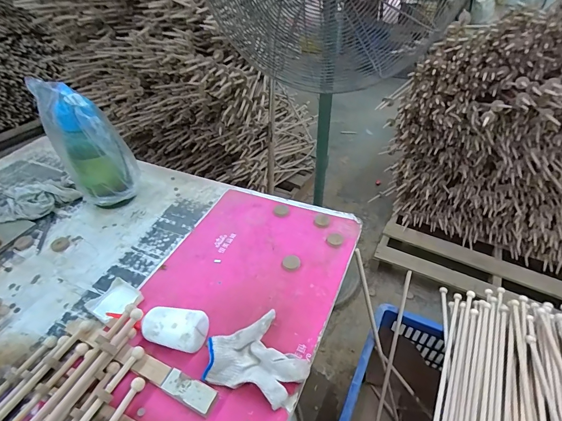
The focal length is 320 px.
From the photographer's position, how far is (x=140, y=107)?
131.1 cm

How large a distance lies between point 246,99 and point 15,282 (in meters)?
0.836

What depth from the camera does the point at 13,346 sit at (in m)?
0.542

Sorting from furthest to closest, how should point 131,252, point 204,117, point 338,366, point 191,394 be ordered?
point 204,117, point 338,366, point 131,252, point 191,394

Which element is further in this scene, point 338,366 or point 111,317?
point 338,366

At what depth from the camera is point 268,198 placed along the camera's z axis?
0.792 m

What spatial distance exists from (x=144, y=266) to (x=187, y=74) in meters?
0.752

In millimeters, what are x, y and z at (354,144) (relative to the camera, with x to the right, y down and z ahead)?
(488, -437, 2124)

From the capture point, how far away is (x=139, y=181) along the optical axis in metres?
0.789

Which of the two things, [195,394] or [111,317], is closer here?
[195,394]

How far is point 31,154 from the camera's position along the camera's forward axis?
3.228 ft

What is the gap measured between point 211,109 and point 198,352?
0.920 meters

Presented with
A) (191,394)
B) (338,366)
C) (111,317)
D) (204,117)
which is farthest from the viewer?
(204,117)

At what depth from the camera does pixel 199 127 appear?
1.276m

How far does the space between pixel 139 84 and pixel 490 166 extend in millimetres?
1436

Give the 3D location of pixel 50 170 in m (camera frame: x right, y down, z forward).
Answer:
(-0.695, -0.120, 0.964)

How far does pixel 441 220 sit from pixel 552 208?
380 millimetres

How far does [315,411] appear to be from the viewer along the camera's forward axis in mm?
1011

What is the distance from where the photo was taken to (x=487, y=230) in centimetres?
132.6

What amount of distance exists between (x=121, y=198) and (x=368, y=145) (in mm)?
1724

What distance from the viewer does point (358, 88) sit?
2.504ft

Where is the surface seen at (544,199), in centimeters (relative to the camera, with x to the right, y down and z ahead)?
(98.3, -4.1, 119.1)

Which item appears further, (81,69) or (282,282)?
(81,69)
